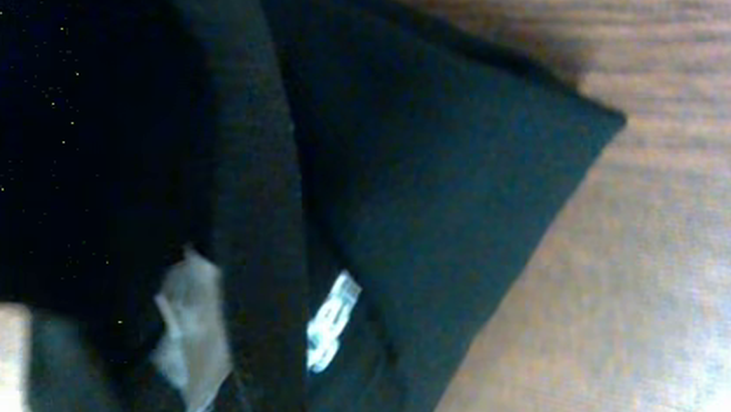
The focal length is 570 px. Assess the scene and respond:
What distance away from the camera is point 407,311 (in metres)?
0.170

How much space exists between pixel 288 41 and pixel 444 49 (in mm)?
43

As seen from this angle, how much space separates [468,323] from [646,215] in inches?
2.13

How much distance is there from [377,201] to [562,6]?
0.067 metres

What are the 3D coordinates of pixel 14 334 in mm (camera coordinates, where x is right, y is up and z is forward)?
(-195, -71, 290)

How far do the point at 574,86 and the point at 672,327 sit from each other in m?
0.068

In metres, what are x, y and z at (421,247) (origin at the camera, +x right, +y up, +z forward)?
(0.015, -0.012, 0.162)

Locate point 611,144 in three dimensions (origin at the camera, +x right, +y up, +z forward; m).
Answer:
(0.062, 0.015, 0.154)

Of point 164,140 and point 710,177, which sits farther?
point 164,140

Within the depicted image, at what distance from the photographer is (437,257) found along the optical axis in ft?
0.531

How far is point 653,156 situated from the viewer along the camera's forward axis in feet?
0.495

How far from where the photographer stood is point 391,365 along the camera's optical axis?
177mm

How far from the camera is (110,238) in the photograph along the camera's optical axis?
0.190 meters

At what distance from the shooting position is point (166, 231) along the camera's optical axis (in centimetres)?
18.9

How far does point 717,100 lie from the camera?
0.469ft

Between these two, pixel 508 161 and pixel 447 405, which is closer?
pixel 508 161

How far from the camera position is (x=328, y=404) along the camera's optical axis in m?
0.176

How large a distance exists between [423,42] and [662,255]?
0.082 metres

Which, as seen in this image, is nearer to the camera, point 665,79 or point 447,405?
point 665,79

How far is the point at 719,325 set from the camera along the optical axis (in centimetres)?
15.3

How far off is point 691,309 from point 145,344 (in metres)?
0.168
